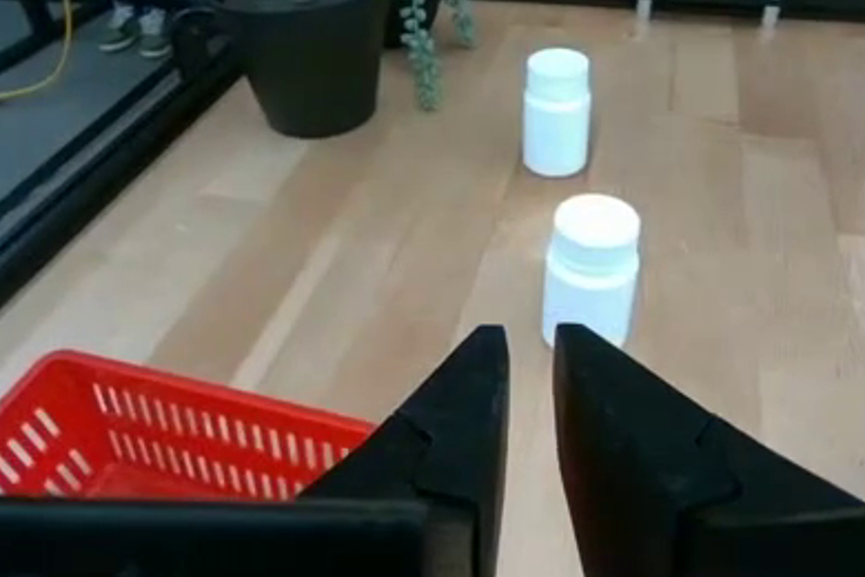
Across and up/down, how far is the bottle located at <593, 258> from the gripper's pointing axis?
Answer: Right by 5.0 cm, then down by 5.3 cm.
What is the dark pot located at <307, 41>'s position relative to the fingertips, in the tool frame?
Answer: Left by 9.4 cm, then up by 1.7 cm, then forward by 35.0 cm.
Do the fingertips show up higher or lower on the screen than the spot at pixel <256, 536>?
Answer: Higher.
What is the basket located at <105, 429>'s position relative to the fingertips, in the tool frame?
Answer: Left by 14.5 cm, then down by 11.4 cm, then forward by 14.2 cm.
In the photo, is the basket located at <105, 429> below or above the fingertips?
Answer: Below.
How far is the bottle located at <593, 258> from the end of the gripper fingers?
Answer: 18.9 cm.
